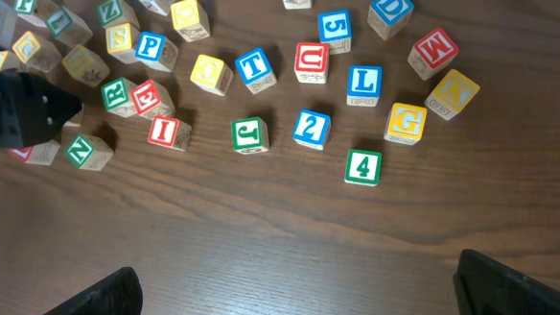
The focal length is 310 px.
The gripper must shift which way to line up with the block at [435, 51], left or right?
right
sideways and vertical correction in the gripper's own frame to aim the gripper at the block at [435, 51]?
5.3 inches to the right and 2.1 inches up
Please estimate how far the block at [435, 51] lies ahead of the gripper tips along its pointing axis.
9.2 inches
